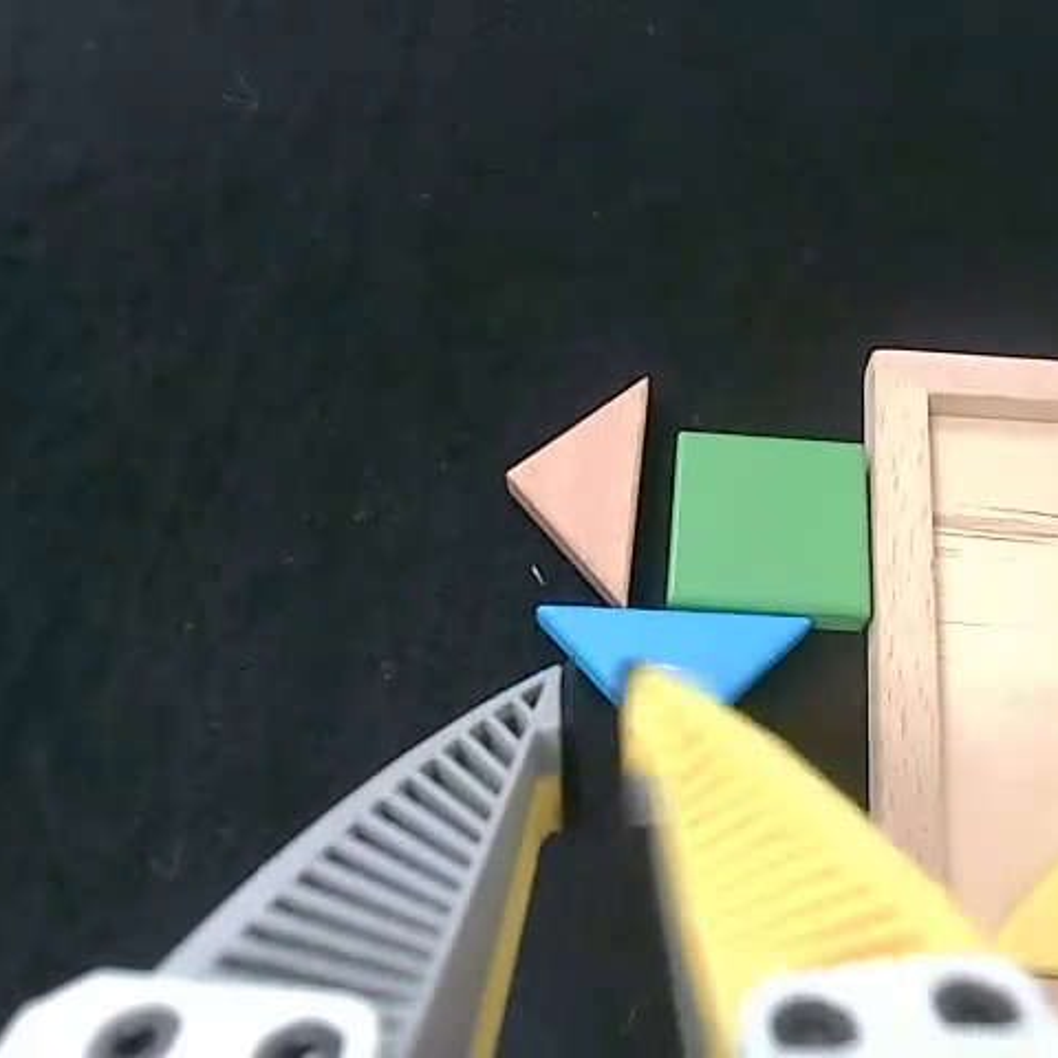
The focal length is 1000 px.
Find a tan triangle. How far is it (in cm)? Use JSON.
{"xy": [594, 486], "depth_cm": 18.6}
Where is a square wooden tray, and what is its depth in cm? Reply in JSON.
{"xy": [900, 620], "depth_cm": 17.5}
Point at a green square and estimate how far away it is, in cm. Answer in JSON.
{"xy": [765, 532], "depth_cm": 18.0}
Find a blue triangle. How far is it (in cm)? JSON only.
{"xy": [677, 646], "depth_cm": 16.9}
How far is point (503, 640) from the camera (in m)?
0.176
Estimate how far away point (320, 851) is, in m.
0.093
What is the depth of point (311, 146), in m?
0.228
